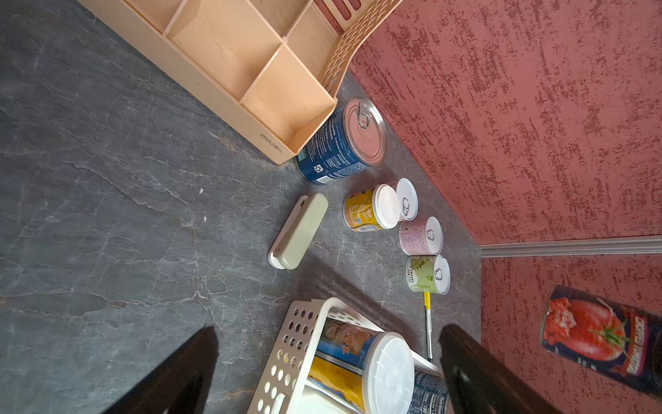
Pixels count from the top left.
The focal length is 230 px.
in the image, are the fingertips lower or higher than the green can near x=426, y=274 lower
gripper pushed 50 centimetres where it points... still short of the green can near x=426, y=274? no
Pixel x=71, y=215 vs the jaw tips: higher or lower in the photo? higher
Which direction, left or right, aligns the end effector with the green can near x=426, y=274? right
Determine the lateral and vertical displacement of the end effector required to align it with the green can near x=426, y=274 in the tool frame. right: 19.8 centimetres, down: 24.0 centimetres
